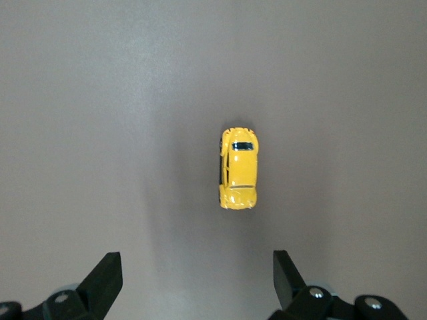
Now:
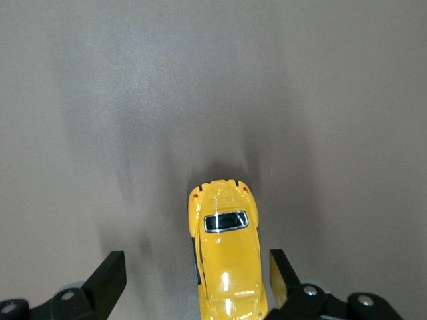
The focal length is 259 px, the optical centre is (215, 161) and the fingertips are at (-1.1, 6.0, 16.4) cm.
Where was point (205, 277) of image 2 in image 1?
[228, 174]
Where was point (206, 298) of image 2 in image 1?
[226, 187]
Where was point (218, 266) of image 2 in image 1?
[236, 167]
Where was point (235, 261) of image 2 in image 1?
[245, 166]
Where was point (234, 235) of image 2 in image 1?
[246, 153]
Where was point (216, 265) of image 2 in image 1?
[235, 167]
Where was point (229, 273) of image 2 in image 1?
[241, 172]
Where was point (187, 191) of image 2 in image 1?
[221, 131]
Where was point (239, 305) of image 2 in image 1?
[243, 193]
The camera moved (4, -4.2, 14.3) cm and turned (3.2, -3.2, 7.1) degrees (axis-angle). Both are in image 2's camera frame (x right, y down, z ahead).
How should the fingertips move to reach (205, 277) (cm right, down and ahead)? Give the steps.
Match in image 1: (228, 174)
Lens distortion: small
With the camera's turn undone = (228, 174) rotated by (-3.2, 3.2, -7.1) degrees = (245, 186)
Disparity in y = 186 − 277 = -91 px
Pixels from centre = 186 − 161 = 25 px
Depth = (focal length × move down − pixels from centre × move ahead) ÷ disparity = (259 × (-4.2) − 25 × 14.3) ÷ (-91) = (-1087.8 − 357.5) ÷ (-91) = -1445.3 ÷ (-91) = 15.9 cm
Right of the camera = (x − centre x) × depth ÷ focal length = (205 − 215) × 15.9 ÷ 259 = -0.6 cm
Down from the camera = (y − centre y) × depth ÷ focal length = (277 − 161) × 15.9 ÷ 259 = 7.1 cm
Offset = (right, down, depth) − fingertips = (-0.6, 7.1, 15.9) − (-1.1, 6.0, 16.4) = (0.5, 1.1, -0.5) cm
If I closed now, would that point be between the fingertips? maybe
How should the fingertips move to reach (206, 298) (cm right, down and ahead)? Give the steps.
Match in image 1: (226, 187)
Lens distortion: small
With the camera's turn undone = (226, 187) rotated by (-3.2, 3.2, -7.1) degrees = (245, 199)
Disparity in y = 199 − 298 = -99 px
Pixels from centre = 199 − 161 = 38 px
Depth = (focal length × move down − pixels from centre × move ahead) ÷ disparity = (259 × (-4.2) − 38 × 14.3) ÷ (-99) = (-1087.8 − 543.4) ÷ (-99) = -1631.2 ÷ (-99) = 16.5 cm
Right of the camera = (x − centre x) × depth ÷ focal length = (206 − 215) × 16.5 ÷ 259 = -0.6 cm
Down from the camera = (y − centre y) × depth ÷ focal length = (298 − 161) × 16.5 ÷ 259 = 8.7 cm
Offset = (right, down, depth) − fingertips = (-0.6, 8.7, 16.5) − (-1.1, 6.0, 16.4) = (0.5, 2.7, 0.1) cm
If I closed now, would that point be between the fingertips? no
